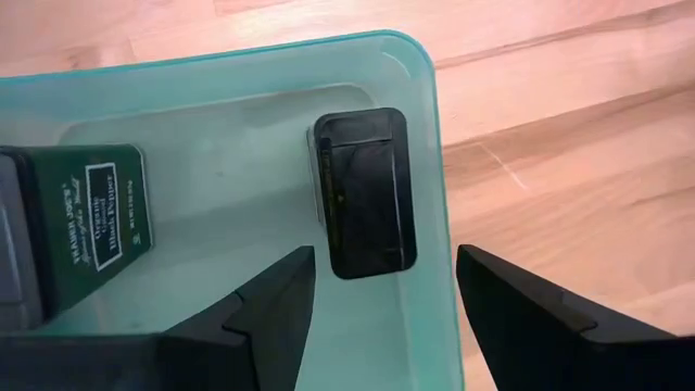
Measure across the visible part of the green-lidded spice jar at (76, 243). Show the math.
Real span ≈ 5.6 cm
Endpoints: (76, 146), (76, 302)
Span in pixels = 302 - 146 = 156 px
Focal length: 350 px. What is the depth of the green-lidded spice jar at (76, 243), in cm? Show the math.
Depth = focal length * real span / span in pixels = 350 * 5.6 / 156 = 12.6 cm
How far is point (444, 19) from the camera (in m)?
0.20
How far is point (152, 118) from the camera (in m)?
0.18
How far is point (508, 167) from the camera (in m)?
0.22
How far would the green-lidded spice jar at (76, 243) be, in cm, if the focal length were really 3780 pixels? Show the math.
Depth = focal length * real span / span in pixels = 3780 * 5.6 / 156 = 135.7 cm
